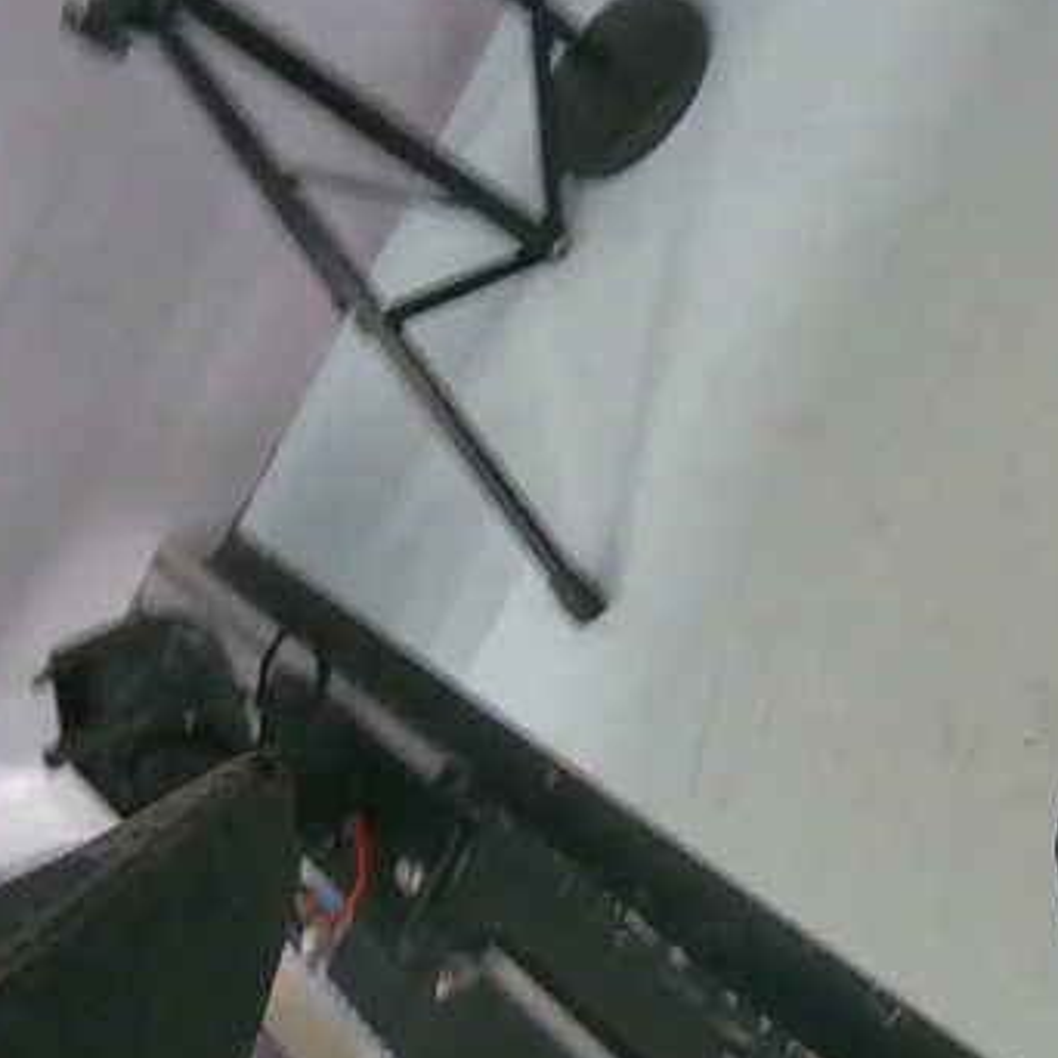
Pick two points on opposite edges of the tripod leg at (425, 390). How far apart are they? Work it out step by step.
Real span ≈ 29.8 cm
Endpoints: (162, 36), (594, 616)
Span in the image = √((594 - 162)² + (616 - 36)²) = 723 px
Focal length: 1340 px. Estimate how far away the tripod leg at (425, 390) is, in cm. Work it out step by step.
Depth = focal length × real span / span in the image = 1340 × 29.8 / 723 = 55.2 cm
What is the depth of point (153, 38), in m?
0.53
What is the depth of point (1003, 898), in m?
0.43
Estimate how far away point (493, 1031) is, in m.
0.55
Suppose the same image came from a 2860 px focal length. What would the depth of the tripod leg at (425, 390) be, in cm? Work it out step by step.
Depth = focal length × real span / span in the image = 2860 × 29.8 / 723 = 117.9 cm
